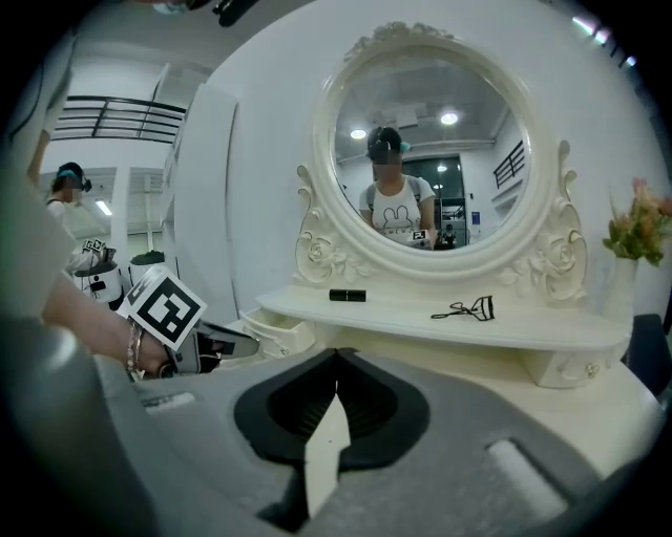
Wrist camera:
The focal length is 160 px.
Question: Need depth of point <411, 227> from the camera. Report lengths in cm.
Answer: 29.3 centimeters.

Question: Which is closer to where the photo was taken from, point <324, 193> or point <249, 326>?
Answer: Point <249, 326>.

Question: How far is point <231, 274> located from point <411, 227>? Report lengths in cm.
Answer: 81.2 centimeters.

